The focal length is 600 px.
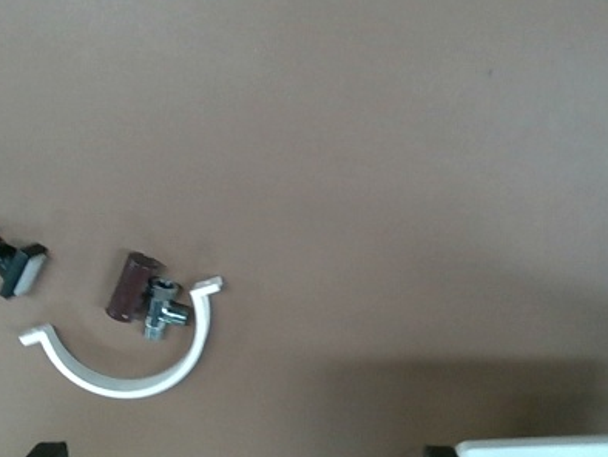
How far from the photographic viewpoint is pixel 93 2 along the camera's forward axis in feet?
1.669

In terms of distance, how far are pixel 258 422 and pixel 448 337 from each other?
210 mm

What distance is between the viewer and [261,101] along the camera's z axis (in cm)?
53.3

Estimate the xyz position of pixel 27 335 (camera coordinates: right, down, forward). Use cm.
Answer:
(-26.4, 10.2, 55.6)

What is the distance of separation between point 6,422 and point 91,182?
27.1cm

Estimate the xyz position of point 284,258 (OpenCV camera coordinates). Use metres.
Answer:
(-0.019, 0.029, 0.567)

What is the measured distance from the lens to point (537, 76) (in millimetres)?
538

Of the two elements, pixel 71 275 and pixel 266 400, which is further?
pixel 266 400

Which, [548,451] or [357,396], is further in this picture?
[357,396]

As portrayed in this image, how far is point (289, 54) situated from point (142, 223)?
0.663 ft

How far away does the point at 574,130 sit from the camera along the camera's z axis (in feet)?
1.805

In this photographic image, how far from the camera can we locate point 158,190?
54.7 centimetres

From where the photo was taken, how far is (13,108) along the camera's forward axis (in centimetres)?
52.6

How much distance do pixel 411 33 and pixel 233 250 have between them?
9.84 inches

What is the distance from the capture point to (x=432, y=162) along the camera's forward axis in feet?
1.812

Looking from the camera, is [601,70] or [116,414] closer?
[601,70]

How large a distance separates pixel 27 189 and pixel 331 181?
11.02 inches

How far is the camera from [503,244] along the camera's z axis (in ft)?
1.880

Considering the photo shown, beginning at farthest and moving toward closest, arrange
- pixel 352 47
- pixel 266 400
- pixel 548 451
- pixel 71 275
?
pixel 266 400 → pixel 71 275 → pixel 352 47 → pixel 548 451

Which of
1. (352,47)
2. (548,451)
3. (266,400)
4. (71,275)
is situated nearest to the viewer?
(548,451)

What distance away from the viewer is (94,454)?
607 millimetres

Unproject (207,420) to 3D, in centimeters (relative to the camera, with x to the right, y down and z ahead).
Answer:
(-9.9, 19.7, 60.3)

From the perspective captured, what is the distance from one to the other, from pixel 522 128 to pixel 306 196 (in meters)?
0.204
